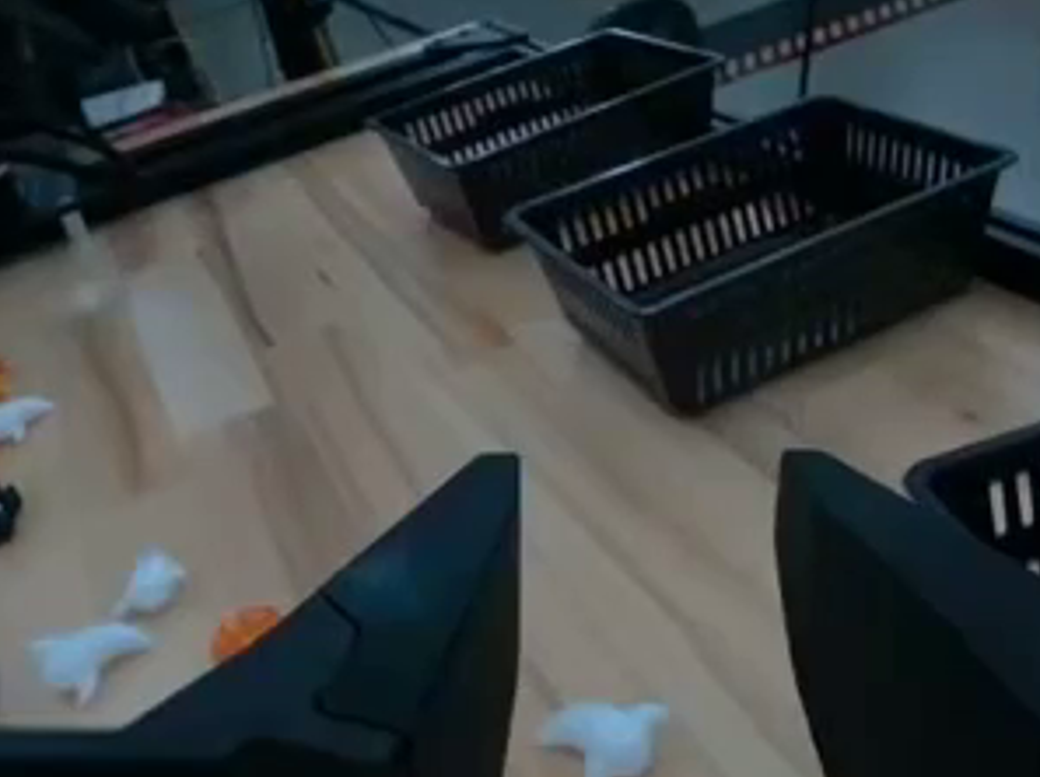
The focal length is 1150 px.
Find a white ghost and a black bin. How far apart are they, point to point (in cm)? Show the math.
White ghost: pixel (604, 729), depth: about 28.0 cm
Black bin: pixel (719, 302), depth: about 36.4 cm
Offset in the image plane: about 11.3 cm
Depth offset = 36.4 - 28.0 = 8.4 cm
Straight-line distance = sqrt(offset in the image plane^2 + depth offset^2) = sqrt(11.3^2 + 8.4^2) = 14.1 cm
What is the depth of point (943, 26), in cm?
303.8
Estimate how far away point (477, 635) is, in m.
0.078
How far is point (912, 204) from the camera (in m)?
0.379
